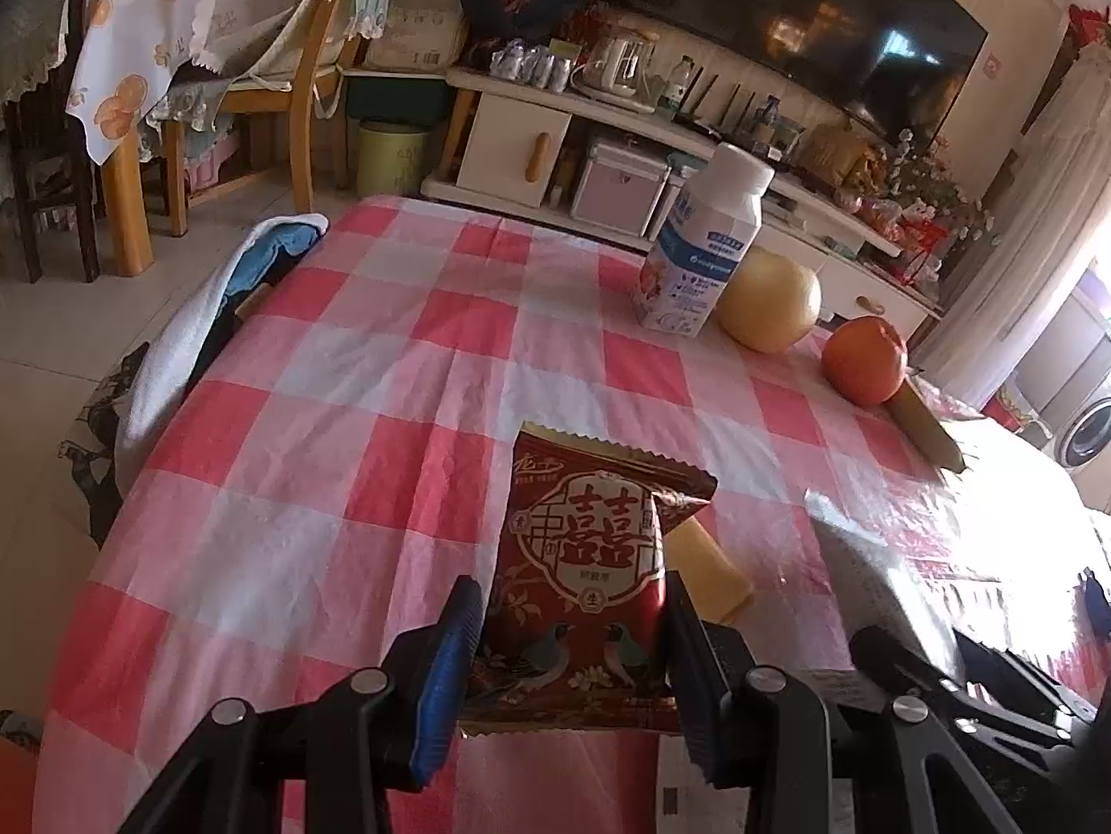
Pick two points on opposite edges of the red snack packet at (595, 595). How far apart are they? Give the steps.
Real span ≈ 3.8 cm
Edge pixels: (494, 576), (662, 609)
Apparent span = √((662 − 494)² + (609 − 576)²) = 171 px
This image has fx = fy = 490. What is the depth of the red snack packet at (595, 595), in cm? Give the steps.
Distance = focal length × real span / apparent span = 490 × 3.8 / 171 = 10.9 cm
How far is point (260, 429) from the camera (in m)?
0.19
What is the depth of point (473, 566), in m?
0.18
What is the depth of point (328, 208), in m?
1.15
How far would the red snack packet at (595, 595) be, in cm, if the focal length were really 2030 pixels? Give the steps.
Distance = focal length × real span / apparent span = 2030 × 3.8 / 171 = 45.1 cm
